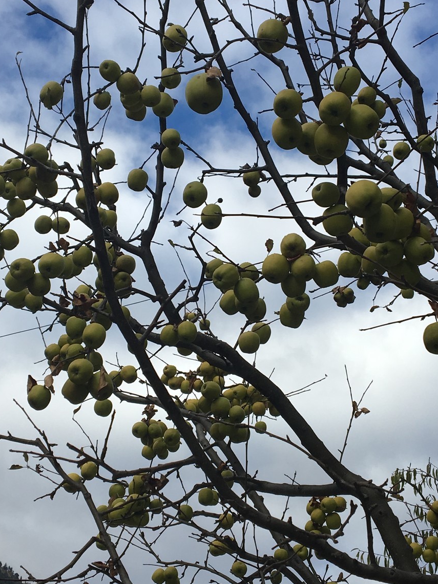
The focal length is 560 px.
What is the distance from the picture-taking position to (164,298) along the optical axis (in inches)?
162

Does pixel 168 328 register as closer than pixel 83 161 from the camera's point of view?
No

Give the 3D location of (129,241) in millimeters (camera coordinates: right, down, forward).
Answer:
(-710, -404, 4415)

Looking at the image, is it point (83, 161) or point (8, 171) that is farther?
point (8, 171)

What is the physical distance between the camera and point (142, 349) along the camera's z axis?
3.03 meters

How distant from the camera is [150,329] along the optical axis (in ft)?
10.1

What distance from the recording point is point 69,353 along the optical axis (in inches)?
122

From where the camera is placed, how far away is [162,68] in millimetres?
4348

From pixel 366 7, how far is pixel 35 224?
3151 millimetres

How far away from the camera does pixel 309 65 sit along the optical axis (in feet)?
9.65

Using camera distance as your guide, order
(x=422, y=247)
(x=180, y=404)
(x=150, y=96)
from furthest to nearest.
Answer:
(x=180, y=404), (x=150, y=96), (x=422, y=247)

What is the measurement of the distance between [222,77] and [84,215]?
1525 mm

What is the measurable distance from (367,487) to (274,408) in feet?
3.92

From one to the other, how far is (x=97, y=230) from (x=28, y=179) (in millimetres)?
1144

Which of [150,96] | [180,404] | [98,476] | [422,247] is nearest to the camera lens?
[422,247]

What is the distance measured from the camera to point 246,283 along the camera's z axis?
3.19 metres

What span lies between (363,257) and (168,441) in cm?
243

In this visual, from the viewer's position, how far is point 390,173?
234cm

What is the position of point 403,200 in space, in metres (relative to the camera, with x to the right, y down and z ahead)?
(0.85, -0.42, 2.57)

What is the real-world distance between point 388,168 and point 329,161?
1.77m

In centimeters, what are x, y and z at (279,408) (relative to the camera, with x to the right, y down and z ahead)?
(44, 84, 406)

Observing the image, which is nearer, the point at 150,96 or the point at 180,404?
the point at 150,96

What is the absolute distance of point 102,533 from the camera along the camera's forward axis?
12.7 feet
